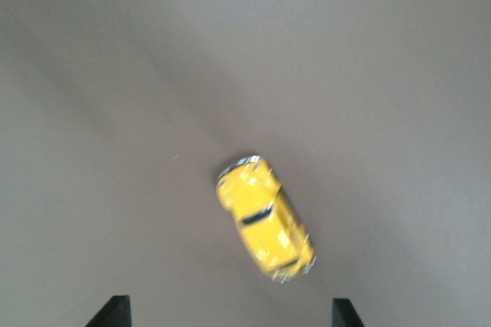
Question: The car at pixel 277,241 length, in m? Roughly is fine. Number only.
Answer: 0.11

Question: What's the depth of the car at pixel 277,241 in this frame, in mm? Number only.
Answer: 273

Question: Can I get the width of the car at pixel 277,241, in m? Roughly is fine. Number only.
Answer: 0.05

